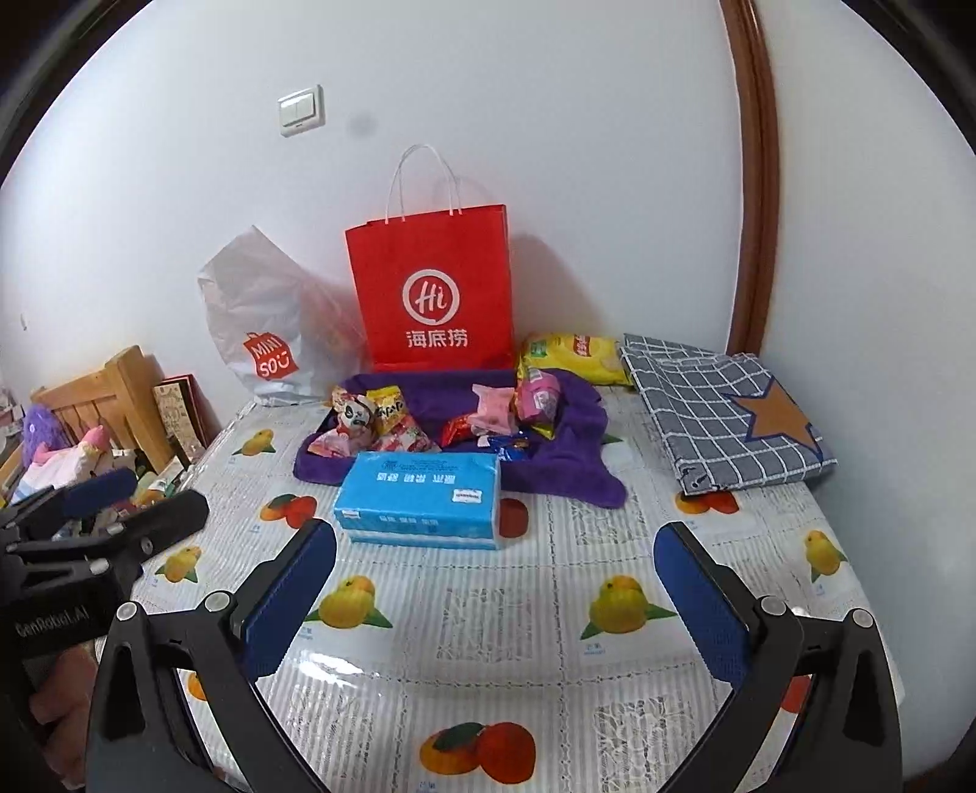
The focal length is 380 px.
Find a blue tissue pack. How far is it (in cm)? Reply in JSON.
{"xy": [394, 496], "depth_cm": 33.3}
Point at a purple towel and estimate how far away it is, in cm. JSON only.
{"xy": [567, 466], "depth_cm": 38.5}
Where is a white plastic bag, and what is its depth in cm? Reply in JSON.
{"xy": [282, 331], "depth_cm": 49.4}
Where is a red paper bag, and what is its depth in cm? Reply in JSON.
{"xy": [432, 279], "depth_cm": 49.6}
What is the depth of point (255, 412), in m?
0.583
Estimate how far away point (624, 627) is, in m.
0.262
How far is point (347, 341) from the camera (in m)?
0.578
